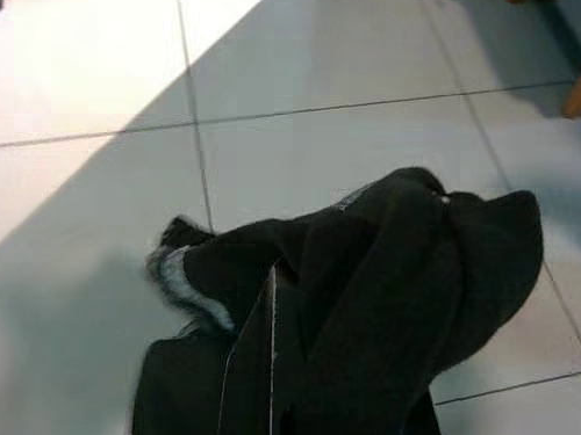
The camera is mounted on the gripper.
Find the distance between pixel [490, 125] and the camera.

1000 millimeters

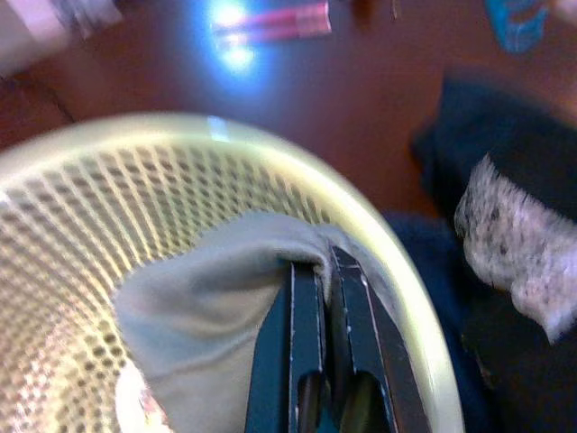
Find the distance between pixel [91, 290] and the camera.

247 millimeters

